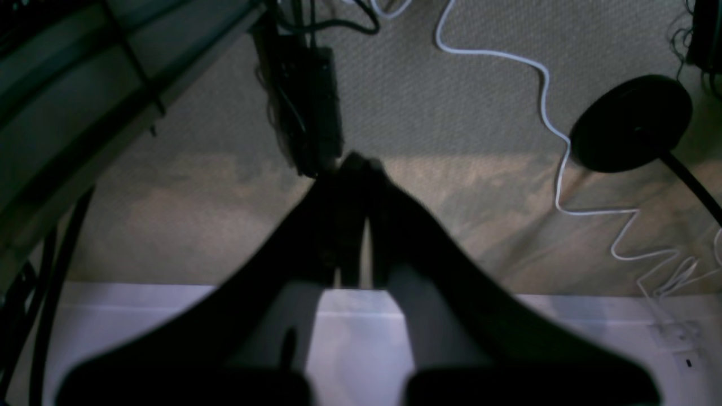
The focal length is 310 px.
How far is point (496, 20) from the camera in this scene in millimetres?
389
